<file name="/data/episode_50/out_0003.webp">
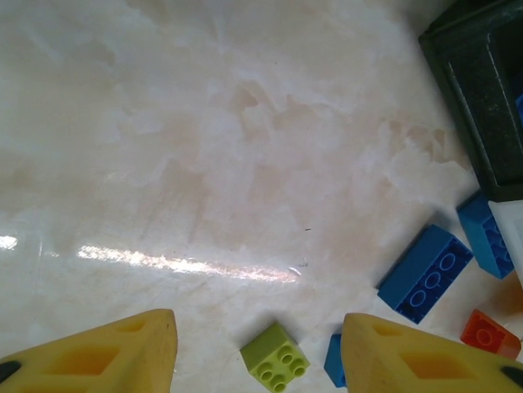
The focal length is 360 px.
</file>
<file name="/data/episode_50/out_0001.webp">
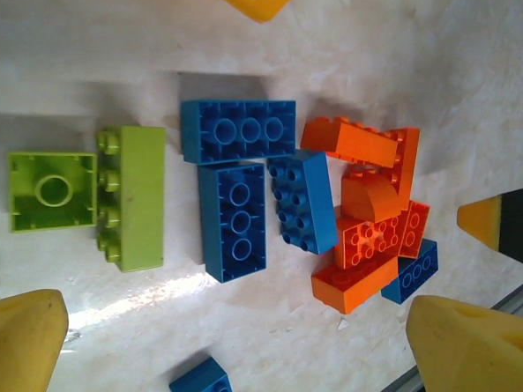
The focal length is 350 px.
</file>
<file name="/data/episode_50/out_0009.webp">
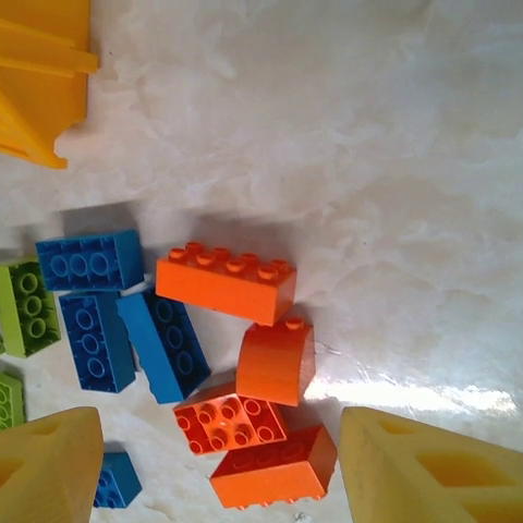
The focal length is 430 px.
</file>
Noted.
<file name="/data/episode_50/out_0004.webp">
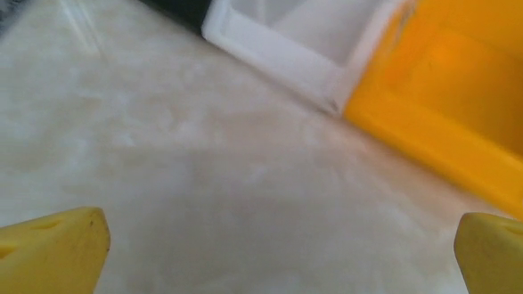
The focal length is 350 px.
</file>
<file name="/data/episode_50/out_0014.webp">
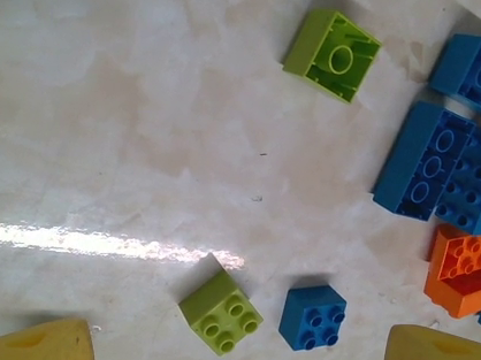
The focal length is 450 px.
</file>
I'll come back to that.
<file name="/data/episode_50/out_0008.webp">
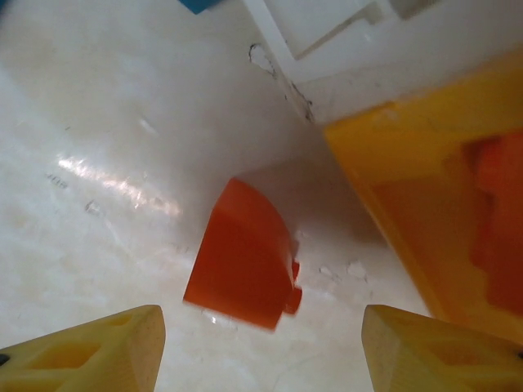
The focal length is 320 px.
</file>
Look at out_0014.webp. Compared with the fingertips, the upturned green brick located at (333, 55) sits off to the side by 4.3 cm to the right.
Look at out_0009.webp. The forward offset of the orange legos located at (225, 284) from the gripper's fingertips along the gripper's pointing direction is 10.7 cm.
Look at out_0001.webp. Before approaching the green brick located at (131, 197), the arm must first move 4.5 cm to the left and 0.2 cm up.
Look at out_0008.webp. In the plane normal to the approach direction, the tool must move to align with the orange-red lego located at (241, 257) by 0.6 cm to the left and 2.0 cm up.
